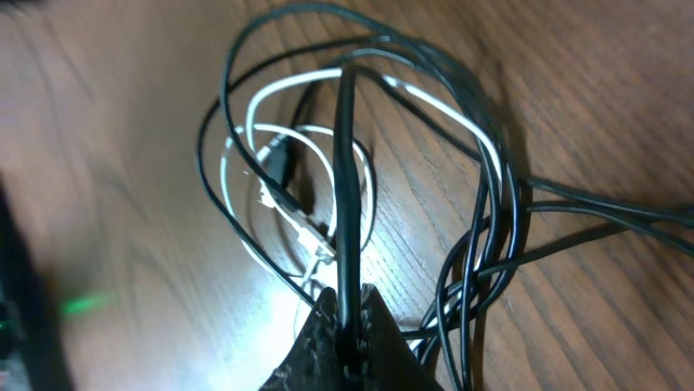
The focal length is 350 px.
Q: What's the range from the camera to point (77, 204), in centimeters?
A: 35.7 cm
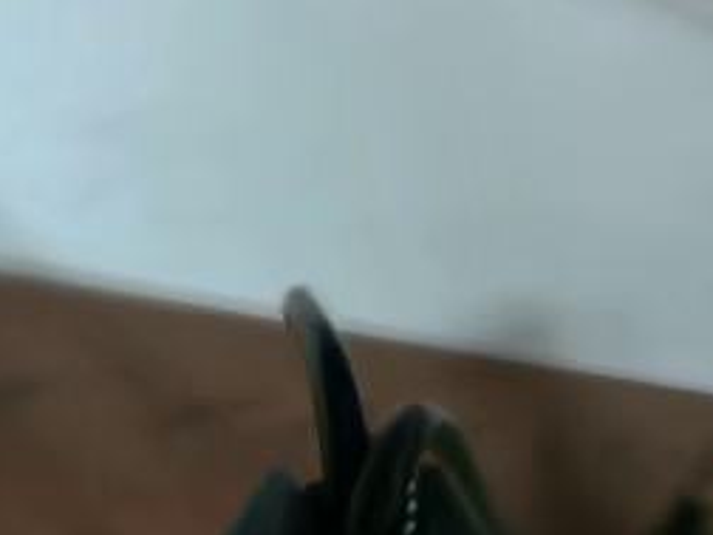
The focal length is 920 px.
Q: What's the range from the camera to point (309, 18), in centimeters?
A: 49.0 cm
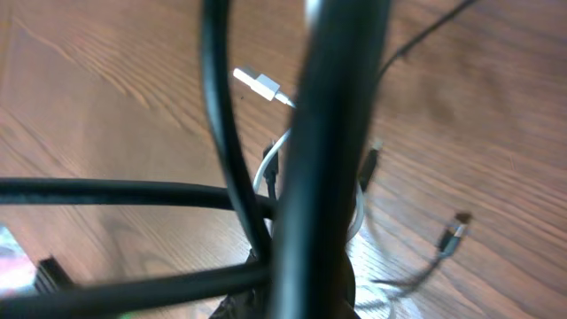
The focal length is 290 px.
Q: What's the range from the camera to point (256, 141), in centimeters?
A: 33.2 cm
